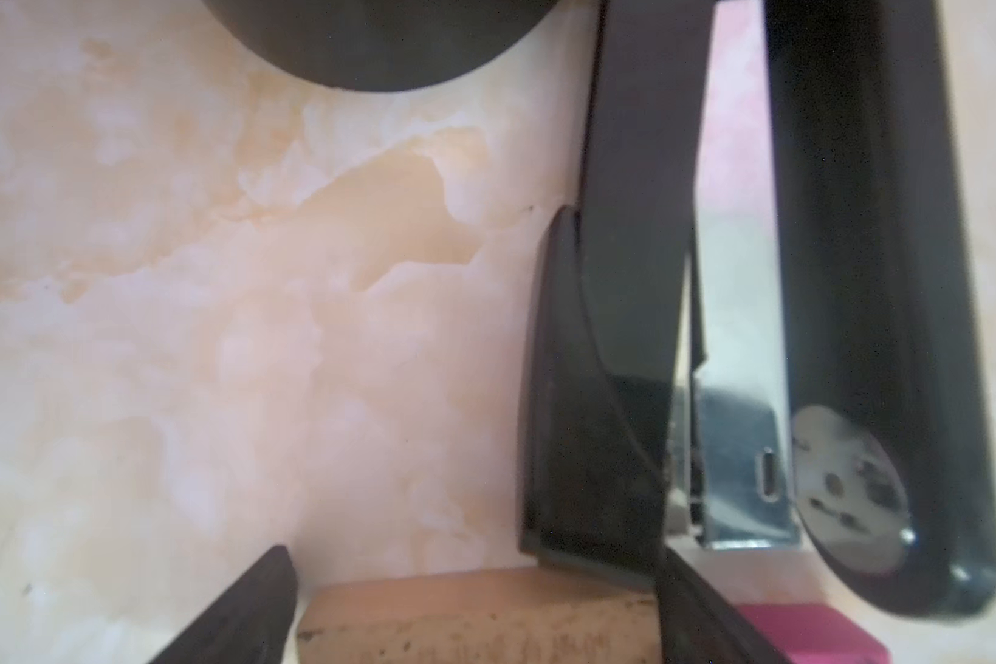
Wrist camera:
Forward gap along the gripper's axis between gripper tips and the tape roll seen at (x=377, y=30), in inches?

1.3 in.

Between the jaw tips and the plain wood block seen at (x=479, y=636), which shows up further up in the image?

The jaw tips.

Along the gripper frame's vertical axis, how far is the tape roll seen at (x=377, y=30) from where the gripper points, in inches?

Up 4.0 in.

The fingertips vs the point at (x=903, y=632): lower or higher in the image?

Higher.

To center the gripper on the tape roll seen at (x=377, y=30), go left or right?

Left.

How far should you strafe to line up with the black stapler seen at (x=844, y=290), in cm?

Right 6.3 cm.

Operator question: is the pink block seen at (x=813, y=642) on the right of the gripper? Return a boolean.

True

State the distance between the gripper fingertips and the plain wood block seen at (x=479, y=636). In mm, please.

14 mm.

